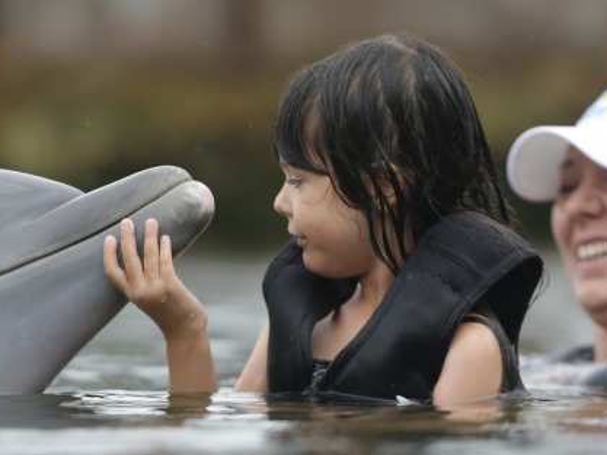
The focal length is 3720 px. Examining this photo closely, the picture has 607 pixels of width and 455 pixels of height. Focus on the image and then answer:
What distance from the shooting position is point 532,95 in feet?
139

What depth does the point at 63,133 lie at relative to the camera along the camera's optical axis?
40931 millimetres

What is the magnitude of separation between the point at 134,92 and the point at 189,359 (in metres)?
31.8

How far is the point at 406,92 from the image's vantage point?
1071 centimetres

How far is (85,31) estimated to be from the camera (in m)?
49.7

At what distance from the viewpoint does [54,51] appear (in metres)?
48.5

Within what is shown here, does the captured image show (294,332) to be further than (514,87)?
No

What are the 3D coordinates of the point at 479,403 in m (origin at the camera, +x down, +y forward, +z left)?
(0.48, 10.20, -0.48)

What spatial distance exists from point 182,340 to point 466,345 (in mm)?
1086

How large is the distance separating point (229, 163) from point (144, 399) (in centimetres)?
2837

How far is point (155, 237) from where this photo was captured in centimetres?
1025

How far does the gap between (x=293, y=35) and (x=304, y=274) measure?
121 ft

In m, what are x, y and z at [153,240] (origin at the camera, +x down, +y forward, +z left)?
(0.04, 10.23, 0.41)

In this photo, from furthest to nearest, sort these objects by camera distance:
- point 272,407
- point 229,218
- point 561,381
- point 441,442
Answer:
point 229,218 > point 561,381 > point 272,407 > point 441,442

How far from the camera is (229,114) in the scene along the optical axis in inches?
1648

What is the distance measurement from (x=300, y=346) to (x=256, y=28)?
36.4 meters

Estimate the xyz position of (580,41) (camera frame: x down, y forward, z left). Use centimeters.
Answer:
(-248, 4956, -369)

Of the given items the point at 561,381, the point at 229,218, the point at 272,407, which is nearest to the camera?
the point at 272,407

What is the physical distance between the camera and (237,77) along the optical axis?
4482 centimetres

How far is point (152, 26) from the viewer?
4916cm

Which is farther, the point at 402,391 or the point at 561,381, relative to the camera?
the point at 561,381

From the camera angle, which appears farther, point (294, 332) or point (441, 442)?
point (294, 332)

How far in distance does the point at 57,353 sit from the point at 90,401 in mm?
670
